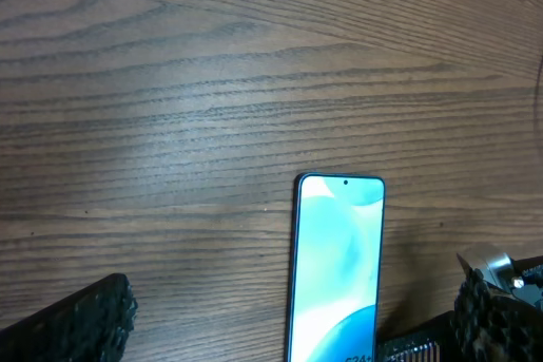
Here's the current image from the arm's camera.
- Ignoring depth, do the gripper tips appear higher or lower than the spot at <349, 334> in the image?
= higher
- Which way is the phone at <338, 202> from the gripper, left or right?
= right
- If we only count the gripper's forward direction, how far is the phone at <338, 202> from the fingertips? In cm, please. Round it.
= 15
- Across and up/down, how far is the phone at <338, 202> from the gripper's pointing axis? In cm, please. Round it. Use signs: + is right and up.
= 3, -6
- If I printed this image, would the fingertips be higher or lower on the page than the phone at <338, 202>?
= lower
